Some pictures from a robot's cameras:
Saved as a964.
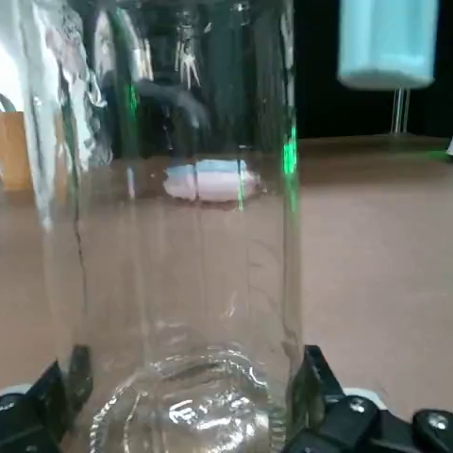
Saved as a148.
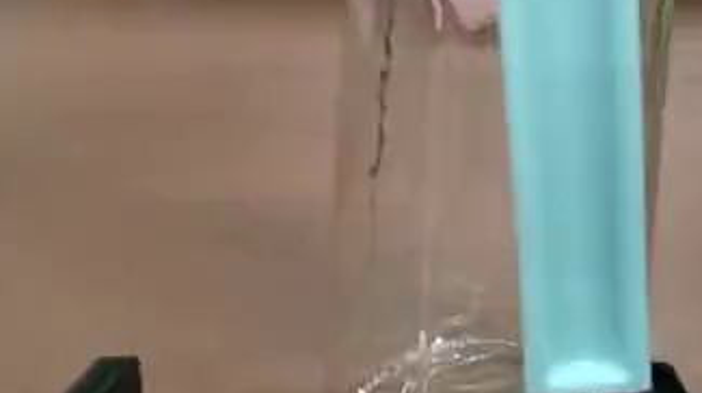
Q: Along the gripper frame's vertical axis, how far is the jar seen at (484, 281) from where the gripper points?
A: 0.8 cm up
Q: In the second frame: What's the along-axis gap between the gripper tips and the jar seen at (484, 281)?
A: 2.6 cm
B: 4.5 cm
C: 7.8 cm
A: A
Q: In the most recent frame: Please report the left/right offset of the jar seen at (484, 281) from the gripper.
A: 1.8 cm right
